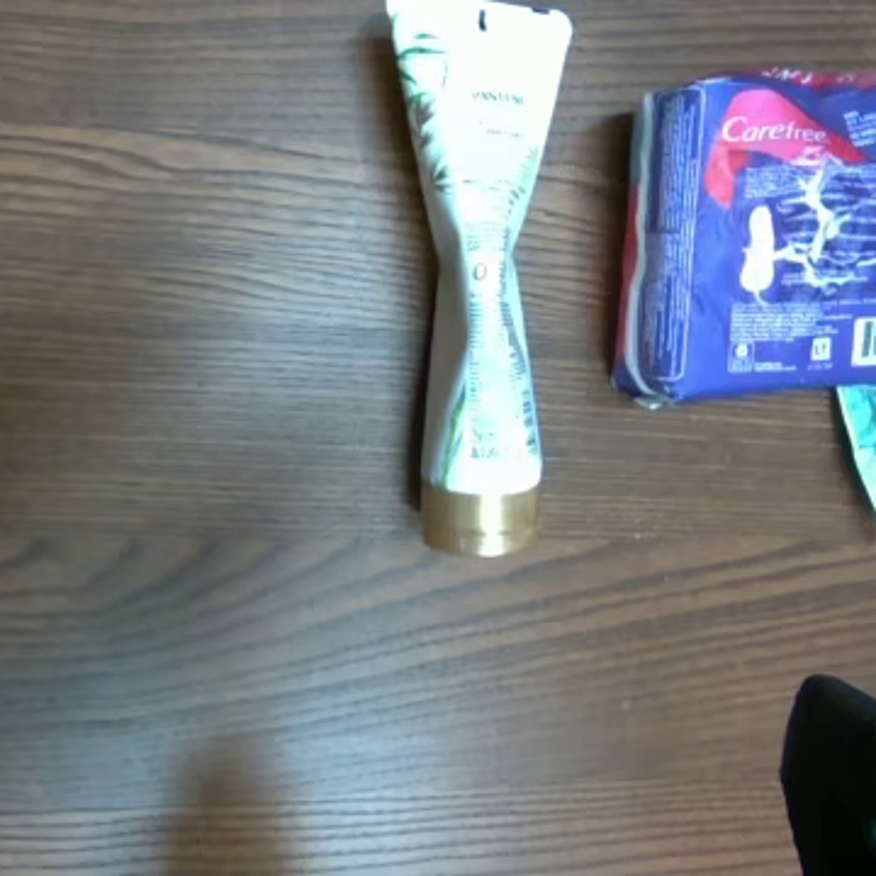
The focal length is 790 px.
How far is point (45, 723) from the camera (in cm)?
33.1
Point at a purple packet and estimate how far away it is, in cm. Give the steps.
Pixel: (799, 166)
Edges: (780, 389), (807, 73)
Size in the image = √((807 − 780)² + (389 − 73)²) = 317 px
True size ≈ 11.6 cm
Depth = focal length × true size / size in the image = 790 × 11.6 / 317 = 28.9 cm
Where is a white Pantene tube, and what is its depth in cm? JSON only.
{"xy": [480, 49], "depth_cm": 28.6}
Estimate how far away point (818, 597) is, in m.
0.39
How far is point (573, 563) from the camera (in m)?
0.36
